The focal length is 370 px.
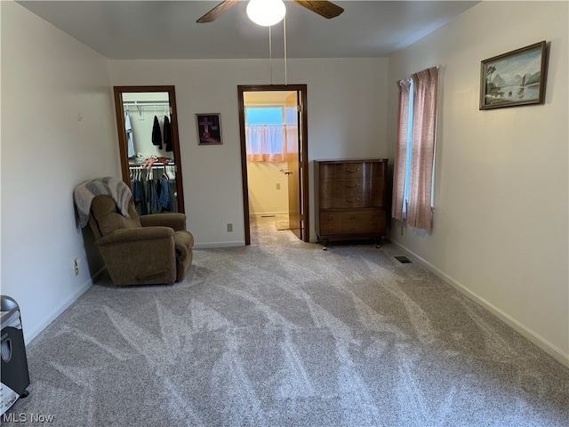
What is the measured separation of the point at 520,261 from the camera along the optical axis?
246 centimetres

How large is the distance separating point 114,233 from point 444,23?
3.44 meters

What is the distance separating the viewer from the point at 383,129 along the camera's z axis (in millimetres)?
4742

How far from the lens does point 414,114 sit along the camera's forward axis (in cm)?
370

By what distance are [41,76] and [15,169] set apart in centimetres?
83

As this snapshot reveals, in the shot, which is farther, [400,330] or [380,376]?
[400,330]

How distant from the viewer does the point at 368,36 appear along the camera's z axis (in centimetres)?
355

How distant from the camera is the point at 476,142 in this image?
285 centimetres

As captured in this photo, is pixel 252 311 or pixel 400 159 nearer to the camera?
pixel 252 311

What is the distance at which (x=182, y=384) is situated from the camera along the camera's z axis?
202 cm

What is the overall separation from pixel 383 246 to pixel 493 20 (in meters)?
2.68

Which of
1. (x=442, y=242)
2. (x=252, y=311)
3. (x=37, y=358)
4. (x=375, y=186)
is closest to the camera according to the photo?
(x=37, y=358)

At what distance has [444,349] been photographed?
2.30 meters

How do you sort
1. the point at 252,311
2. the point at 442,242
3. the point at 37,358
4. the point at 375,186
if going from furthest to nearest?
1. the point at 375,186
2. the point at 442,242
3. the point at 252,311
4. the point at 37,358

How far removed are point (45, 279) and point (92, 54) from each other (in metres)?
2.36

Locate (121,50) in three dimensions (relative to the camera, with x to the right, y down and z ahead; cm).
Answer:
(-169, -169, 380)

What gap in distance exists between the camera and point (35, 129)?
8.71 feet

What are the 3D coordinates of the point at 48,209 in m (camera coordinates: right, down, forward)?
(-1.80, -0.03, 2.80)

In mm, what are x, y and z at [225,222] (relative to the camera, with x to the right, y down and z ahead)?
(-763, 120, 4738)

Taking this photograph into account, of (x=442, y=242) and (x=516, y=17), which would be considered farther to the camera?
(x=442, y=242)

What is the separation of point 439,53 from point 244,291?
277cm

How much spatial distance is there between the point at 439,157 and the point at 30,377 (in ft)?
11.3

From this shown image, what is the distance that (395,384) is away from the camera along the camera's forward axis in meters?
1.98
